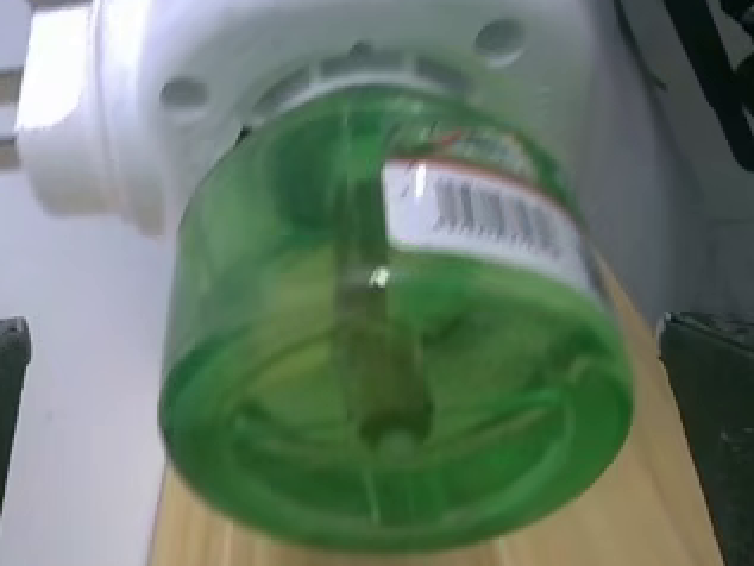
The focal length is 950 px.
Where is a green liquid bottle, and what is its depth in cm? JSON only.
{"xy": [479, 393], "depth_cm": 9.1}
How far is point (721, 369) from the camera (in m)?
0.088
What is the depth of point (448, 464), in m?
0.095
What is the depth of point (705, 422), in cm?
9.1
